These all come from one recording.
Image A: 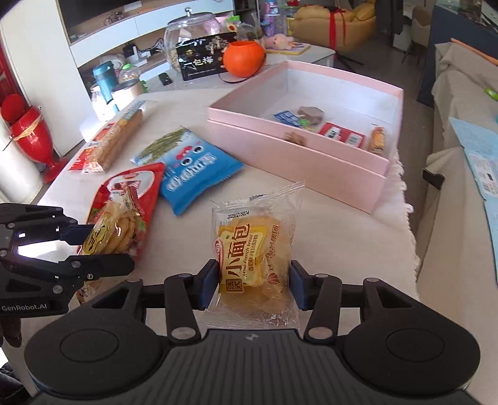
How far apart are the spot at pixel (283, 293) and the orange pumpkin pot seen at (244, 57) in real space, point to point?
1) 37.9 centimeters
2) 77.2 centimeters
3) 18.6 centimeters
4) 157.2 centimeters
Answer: 2)
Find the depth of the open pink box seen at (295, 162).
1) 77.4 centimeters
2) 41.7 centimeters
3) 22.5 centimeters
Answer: 3)
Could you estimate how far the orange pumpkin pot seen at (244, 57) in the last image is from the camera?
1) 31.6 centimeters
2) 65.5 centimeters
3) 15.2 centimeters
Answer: 2)
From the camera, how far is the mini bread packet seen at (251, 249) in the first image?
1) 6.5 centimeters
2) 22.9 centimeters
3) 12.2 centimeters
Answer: 3)
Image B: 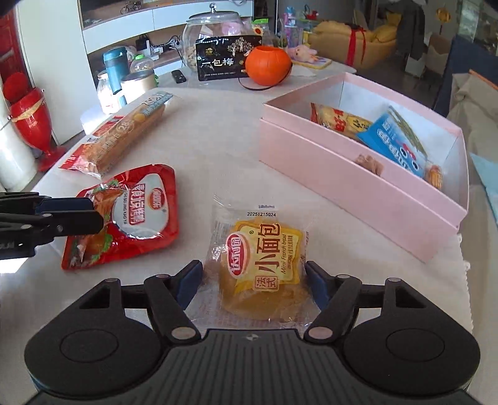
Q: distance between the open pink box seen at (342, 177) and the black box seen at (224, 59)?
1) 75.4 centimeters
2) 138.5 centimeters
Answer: 1)
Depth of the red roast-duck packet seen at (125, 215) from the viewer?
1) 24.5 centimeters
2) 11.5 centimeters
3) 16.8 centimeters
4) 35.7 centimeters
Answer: 3)
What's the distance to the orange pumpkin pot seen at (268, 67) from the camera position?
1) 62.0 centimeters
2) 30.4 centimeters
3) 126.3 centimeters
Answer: 1)
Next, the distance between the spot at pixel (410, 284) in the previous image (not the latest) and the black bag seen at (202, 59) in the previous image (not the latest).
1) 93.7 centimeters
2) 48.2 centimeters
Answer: 1)
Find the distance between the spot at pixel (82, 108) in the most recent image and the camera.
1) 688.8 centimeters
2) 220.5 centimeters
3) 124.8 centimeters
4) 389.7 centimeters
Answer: 3)
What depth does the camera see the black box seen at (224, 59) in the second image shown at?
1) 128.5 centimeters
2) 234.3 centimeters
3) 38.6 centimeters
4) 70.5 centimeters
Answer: 4)
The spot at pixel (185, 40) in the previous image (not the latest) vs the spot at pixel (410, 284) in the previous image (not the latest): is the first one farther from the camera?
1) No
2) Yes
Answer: 2)
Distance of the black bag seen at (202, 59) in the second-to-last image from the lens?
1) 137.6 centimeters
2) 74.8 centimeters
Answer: 2)
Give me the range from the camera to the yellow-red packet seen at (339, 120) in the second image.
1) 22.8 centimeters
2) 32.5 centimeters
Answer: 1)
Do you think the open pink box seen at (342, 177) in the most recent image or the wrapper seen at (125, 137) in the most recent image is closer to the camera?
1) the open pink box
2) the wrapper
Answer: 1)
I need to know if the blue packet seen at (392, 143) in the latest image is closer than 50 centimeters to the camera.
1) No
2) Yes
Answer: 2)
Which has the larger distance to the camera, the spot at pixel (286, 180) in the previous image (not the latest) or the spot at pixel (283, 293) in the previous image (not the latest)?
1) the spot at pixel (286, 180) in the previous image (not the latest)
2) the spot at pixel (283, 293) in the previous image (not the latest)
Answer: 1)
